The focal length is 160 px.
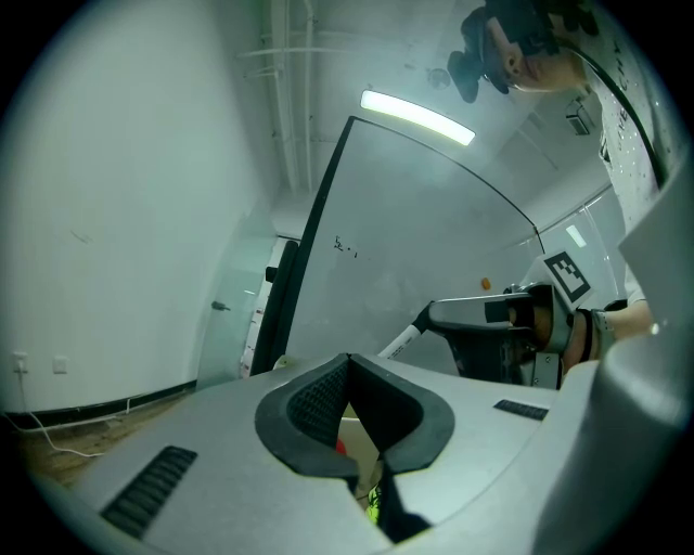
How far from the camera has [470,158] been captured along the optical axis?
172.4 cm

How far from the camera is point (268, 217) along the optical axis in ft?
7.807

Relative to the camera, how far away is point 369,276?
278mm

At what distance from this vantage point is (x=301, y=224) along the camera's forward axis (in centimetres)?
265.4

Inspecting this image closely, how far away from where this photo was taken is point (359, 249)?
0.949 ft

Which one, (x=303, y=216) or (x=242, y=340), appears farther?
(x=303, y=216)

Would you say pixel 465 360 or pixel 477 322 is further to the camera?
pixel 465 360

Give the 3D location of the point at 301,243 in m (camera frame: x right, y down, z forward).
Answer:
(-0.075, -0.056, 0.267)

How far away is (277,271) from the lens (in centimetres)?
23.6

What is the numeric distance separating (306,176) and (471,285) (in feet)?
9.763

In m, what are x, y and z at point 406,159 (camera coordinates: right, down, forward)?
(0.182, -0.359, 0.425)

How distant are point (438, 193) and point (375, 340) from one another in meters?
0.436

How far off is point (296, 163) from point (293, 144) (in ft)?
1.065

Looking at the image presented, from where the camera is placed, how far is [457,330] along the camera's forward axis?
139 mm

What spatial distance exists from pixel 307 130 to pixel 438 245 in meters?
2.459

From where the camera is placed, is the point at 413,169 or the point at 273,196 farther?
the point at 273,196

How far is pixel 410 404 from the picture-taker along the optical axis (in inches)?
2.47
